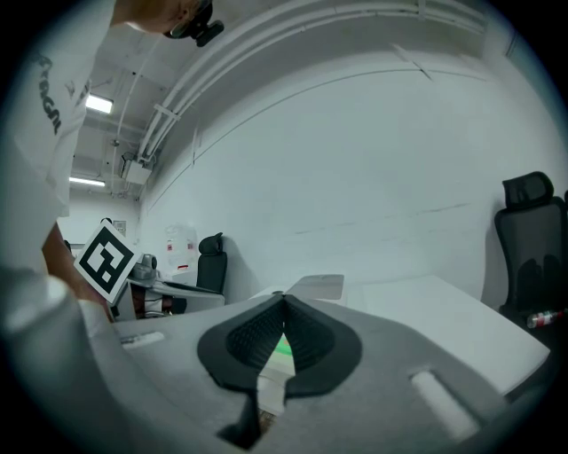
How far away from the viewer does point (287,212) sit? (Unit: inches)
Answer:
31.1 in
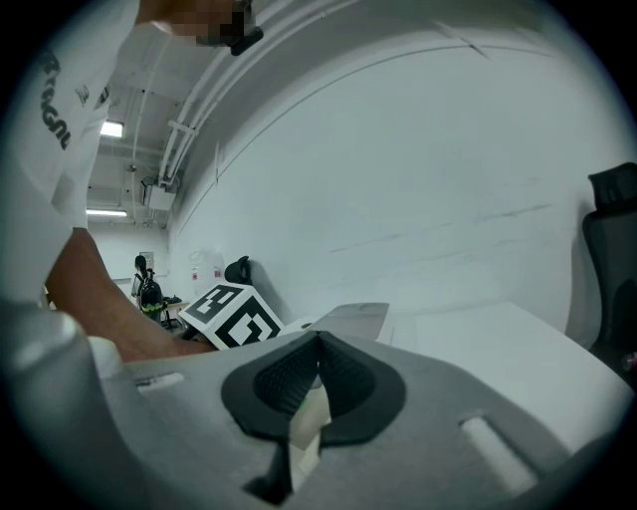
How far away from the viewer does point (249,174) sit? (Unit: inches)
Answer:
40.6 in
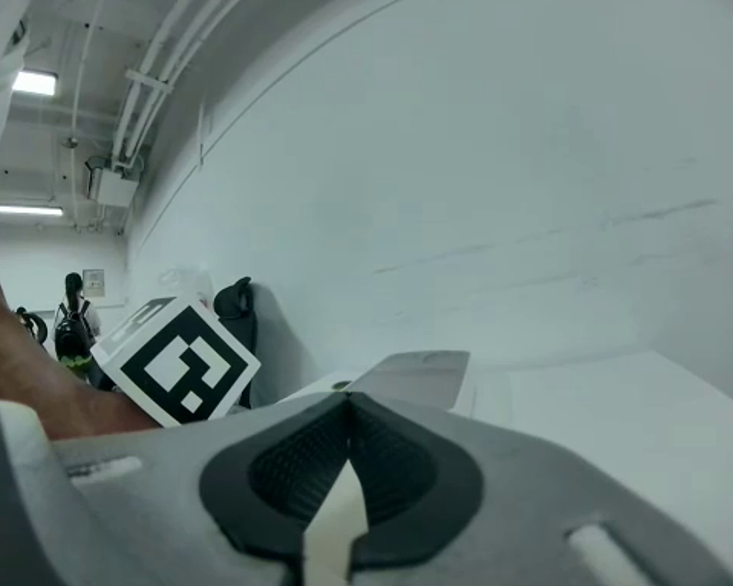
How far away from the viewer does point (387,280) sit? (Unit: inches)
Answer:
26.3 in
